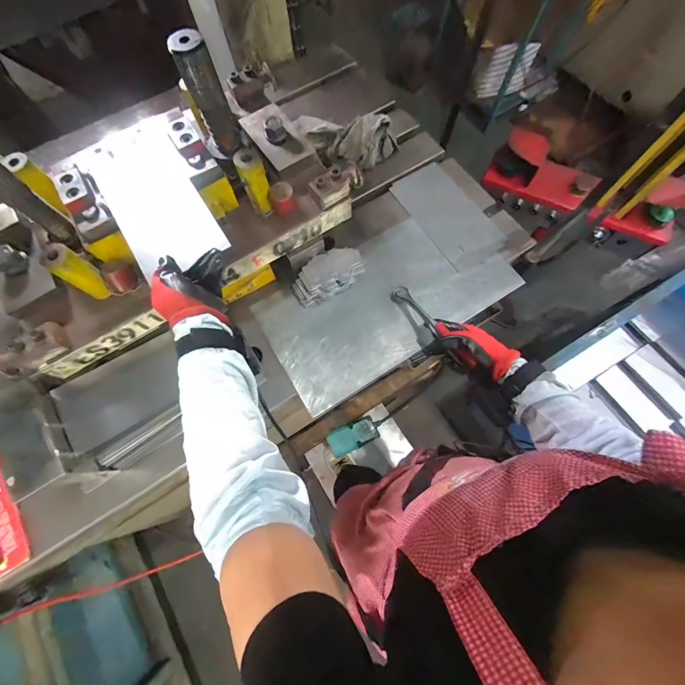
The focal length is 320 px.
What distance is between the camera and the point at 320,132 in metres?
0.722

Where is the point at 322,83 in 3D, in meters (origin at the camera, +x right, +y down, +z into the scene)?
(-0.052, -0.685, 0.853)

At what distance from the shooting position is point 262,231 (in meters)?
0.561

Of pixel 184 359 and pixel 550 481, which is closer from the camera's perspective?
pixel 550 481

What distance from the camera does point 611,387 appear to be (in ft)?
4.262

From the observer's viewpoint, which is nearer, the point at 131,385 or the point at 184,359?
the point at 184,359

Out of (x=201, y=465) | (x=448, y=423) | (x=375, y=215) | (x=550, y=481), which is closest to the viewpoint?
(x=550, y=481)

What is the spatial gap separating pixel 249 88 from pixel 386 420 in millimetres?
1159

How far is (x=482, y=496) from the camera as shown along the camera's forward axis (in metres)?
0.256

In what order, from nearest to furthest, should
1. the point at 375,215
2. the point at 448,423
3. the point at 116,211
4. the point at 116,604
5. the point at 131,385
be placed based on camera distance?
the point at 116,211 → the point at 131,385 → the point at 375,215 → the point at 116,604 → the point at 448,423

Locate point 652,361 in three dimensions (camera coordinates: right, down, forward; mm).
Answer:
(1208, 73, 1257)

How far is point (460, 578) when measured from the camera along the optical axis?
0.202 meters

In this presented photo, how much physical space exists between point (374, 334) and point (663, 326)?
4.439 ft

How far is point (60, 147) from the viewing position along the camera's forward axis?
107.6 centimetres

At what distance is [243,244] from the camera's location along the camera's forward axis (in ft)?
1.826

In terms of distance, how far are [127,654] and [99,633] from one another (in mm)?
130

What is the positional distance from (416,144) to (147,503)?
98.9 centimetres

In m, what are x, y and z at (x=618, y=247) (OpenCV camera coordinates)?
(0.961, -0.330, 1.121)

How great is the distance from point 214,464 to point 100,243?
0.405m

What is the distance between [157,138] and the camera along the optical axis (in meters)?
0.512

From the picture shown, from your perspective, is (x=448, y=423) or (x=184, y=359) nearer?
(x=184, y=359)

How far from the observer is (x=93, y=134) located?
1105 millimetres

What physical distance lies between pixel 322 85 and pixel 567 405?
3.090 feet
